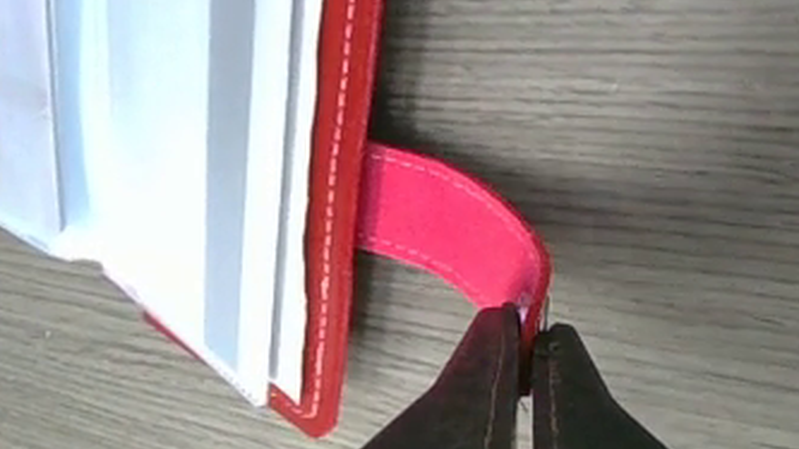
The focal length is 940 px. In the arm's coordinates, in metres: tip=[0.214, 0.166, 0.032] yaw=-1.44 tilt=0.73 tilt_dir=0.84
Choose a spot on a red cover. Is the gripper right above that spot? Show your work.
Red cover: pixel (430, 214)
Where the gripper would land: (577, 299)
Gap right in the picture ≈ -0.025 m
Gap up in the picture ≈ 0.013 m
Picture right, in the arm's axes = (cos(yaw), sin(yaw)) = (cos(-1.44), sin(-1.44)) = (0.130, -0.991)
Picture up, in the arm's axes = (-sin(yaw), cos(yaw)) = (0.991, 0.130)
Move = gap right · picture right + gap up · picture up = -0.025 · (0.130, -0.991) + 0.013 · (0.991, 0.130) = (0.010, 0.026) m
New position = tip + move = (0.214, 0.166) + (0.010, 0.026) = (0.224, 0.192) m
Distance to move = √(0.010² + 0.026²) = 0.028 m
Lined up (within 0.02 m)? 0.028 ≥ 0.02, so no
